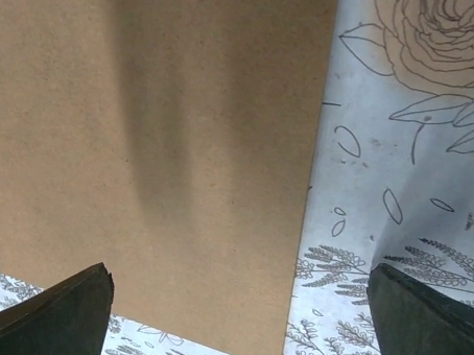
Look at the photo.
TCP lateral offset to the brown backing board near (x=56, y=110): Left by 6.5 cm
tool tip to the brown backing board along axis: 5.0 cm
